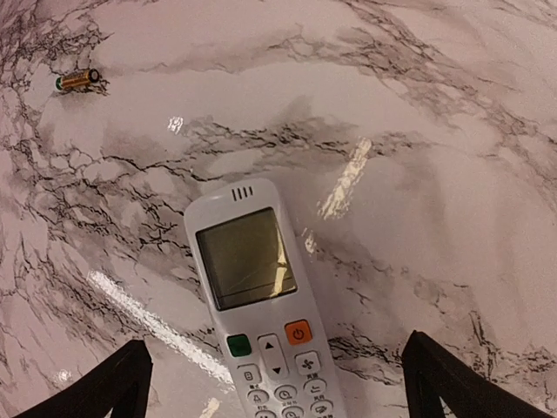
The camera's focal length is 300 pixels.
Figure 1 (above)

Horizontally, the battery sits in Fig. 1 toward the left.
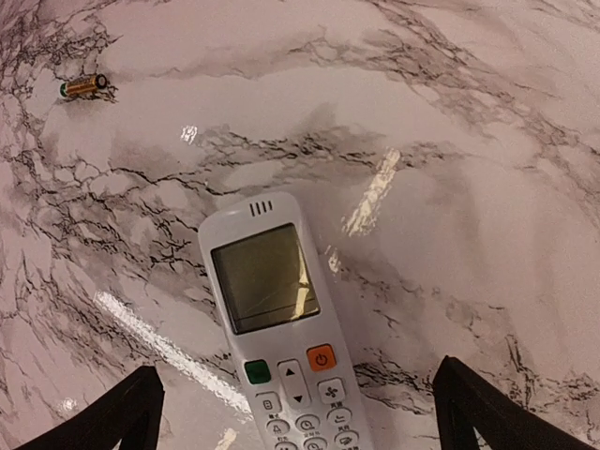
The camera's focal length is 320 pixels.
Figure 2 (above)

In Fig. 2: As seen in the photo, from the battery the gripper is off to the right.
